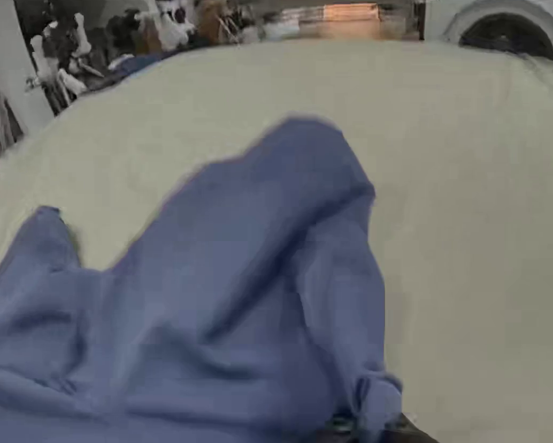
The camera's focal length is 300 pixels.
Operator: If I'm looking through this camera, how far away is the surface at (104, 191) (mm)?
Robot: 317 millimetres
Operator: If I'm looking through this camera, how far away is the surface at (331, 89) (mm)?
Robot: 360 millimetres
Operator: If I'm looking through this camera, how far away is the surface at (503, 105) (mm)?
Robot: 265 millimetres
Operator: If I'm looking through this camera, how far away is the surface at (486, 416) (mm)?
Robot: 85 millimetres
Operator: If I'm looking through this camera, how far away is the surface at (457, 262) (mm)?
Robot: 142 millimetres
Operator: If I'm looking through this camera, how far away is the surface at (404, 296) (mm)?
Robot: 158 millimetres
